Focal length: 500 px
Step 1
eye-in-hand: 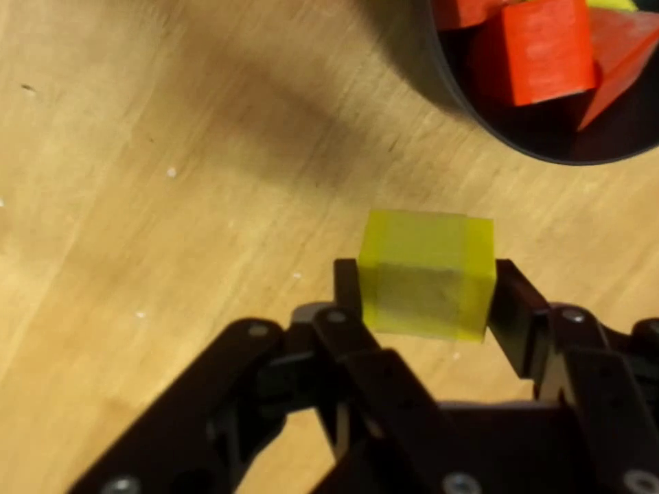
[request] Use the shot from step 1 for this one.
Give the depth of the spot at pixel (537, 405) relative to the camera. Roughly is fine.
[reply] 10 cm
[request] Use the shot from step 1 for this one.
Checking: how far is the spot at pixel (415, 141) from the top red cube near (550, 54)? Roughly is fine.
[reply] 8 cm
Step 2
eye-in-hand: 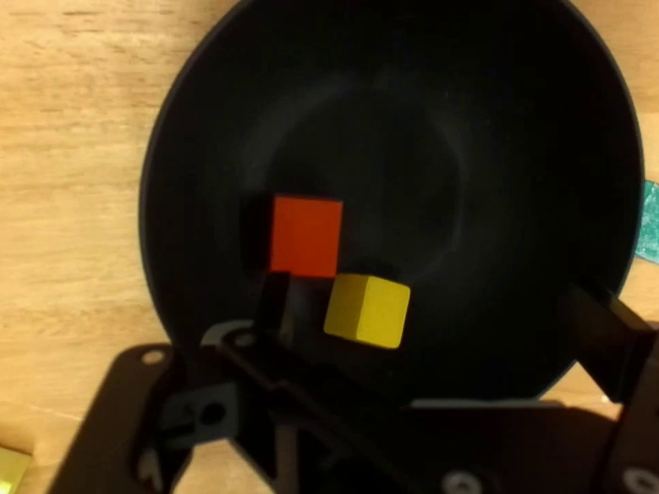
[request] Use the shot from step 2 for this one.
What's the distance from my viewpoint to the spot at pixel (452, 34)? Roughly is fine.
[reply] 19 cm
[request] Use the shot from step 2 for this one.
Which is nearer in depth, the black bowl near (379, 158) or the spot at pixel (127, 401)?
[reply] the spot at pixel (127, 401)
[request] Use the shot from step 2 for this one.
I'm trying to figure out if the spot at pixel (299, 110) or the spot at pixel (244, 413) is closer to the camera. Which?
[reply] the spot at pixel (244, 413)
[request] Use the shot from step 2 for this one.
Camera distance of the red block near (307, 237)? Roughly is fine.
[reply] 20 cm
